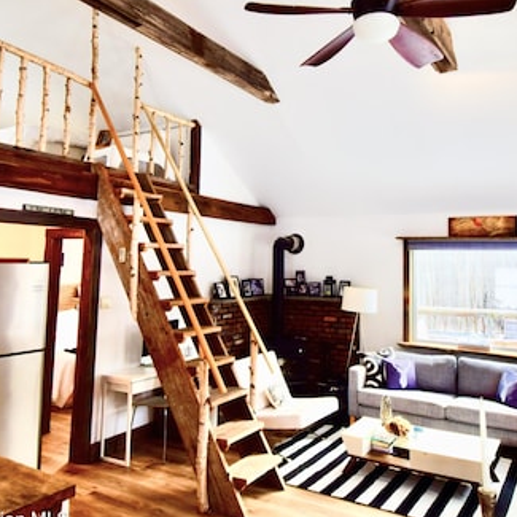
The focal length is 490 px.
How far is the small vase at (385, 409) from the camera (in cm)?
428.9
